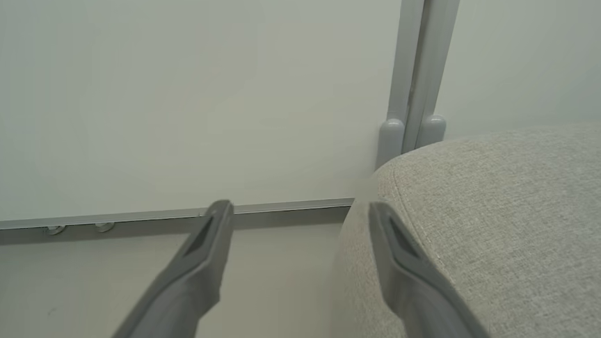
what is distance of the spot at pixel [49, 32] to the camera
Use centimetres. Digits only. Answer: 48.0
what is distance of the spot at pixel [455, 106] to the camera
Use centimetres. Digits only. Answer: 55.8
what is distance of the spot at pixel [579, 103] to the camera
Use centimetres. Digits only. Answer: 56.9
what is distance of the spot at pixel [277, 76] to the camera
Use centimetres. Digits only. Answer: 52.9
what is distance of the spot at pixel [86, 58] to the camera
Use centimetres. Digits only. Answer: 49.9
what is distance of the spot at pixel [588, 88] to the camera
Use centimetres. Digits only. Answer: 55.9
